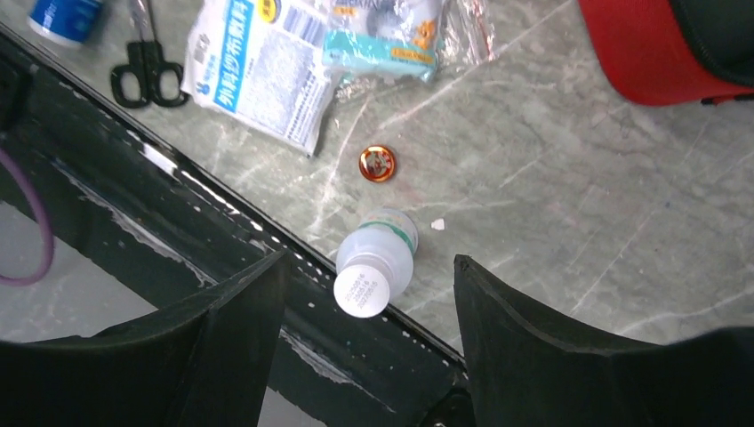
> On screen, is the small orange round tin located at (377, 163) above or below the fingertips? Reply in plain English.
The small orange round tin located at (377, 163) appears above the fingertips in the 2D image.
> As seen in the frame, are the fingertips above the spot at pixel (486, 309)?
Yes.
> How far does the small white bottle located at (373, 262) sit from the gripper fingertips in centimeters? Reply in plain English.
The Euclidean distance from the gripper fingertips to the small white bottle located at (373, 262) is 4.9 centimeters.
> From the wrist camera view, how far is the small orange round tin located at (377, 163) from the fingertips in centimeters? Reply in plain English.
The small orange round tin located at (377, 163) lies roughly 13.2 centimeters from the fingertips.
